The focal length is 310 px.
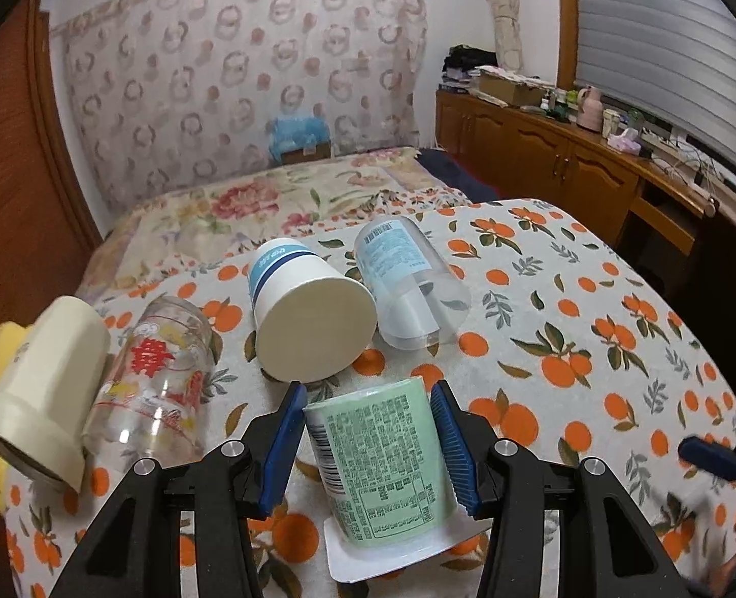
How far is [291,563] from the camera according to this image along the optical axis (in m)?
0.107

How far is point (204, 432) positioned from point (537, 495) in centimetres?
17.8

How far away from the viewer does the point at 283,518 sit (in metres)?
0.125

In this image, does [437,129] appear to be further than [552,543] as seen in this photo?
Yes

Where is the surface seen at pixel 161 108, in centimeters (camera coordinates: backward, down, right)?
(-130.6, -115.3, -123.2)

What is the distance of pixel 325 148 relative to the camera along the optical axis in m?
1.700

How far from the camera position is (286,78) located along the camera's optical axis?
150.6 centimetres

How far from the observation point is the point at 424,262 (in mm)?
175

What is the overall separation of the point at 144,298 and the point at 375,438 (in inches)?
11.05

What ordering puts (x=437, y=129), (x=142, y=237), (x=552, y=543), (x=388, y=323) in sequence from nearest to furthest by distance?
(x=552, y=543), (x=388, y=323), (x=142, y=237), (x=437, y=129)

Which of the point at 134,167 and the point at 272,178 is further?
the point at 134,167

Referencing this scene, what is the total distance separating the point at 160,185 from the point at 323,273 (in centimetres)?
209.0

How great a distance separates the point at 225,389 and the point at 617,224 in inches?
54.42

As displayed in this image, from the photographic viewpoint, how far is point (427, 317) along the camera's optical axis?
0.218 m

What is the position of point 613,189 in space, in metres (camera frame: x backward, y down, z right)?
(-0.903, -0.448, 0.977)

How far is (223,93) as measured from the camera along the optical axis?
4.654 feet

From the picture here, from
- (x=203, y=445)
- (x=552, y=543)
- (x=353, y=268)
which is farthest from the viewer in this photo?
(x=353, y=268)

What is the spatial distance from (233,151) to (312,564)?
2066 mm

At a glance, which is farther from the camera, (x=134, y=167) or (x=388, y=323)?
(x=134, y=167)

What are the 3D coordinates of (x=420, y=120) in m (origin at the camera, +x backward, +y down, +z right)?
(-1.934, -1.270, 0.368)

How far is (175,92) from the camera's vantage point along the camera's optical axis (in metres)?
1.283

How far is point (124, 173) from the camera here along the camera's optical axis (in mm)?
1431

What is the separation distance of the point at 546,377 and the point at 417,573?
0.471 feet
